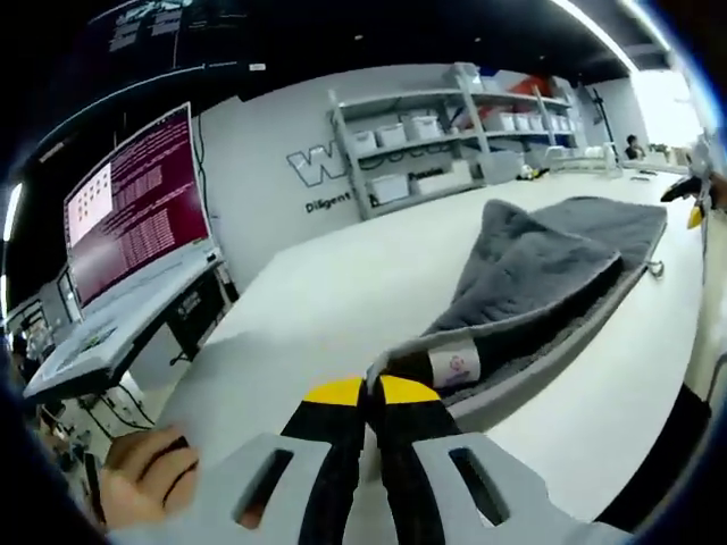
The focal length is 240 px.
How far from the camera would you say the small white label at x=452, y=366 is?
~13 centimetres.
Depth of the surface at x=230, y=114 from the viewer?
~208 centimetres.
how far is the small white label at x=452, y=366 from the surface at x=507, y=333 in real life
~5 centimetres.
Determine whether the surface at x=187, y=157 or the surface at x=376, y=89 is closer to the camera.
The surface at x=187, y=157.
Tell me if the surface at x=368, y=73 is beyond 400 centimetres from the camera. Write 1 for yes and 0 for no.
0
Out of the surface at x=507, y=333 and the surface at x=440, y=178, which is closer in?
The surface at x=507, y=333.
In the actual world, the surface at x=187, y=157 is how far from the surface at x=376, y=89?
~319 centimetres.
